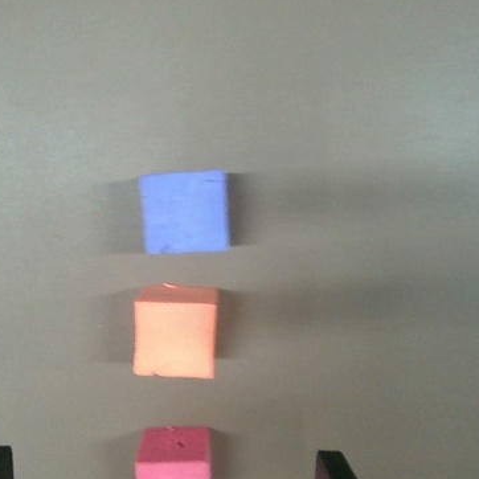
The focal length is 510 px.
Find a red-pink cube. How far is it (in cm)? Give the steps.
Position in the image: (174, 458)
Edges: (136, 477), (210, 476)
Apparent span = √((210 − 136)² + (477 − 476)²) = 74 px
Physical span ≈ 6.1 cm
Depth = focal length × physical span / apparent span = 510 × 6.1 / 74 = 42.0 cm
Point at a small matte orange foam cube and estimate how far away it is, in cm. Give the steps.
Position in the image: (174, 314)
Edges: (135, 329), (215, 332)
Apparent span = √((215 − 135)² + (332 − 329)²) = 80 px
Physical span ≈ 6.2 cm
Depth = focal length × physical span / apparent span = 510 × 6.2 / 80 = 39.5 cm
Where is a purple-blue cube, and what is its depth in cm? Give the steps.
Position in the image: (185, 204)
Edges: (143, 214), (227, 210)
Apparent span = √((227 − 143)² + (214 − 210)²) = 84 px
Physical span ≈ 6.2 cm
Depth = focal length × physical span / apparent span = 510 × 6.2 / 84 = 37.6 cm
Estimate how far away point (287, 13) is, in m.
0.400
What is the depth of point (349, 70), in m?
0.408
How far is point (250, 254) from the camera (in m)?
0.442
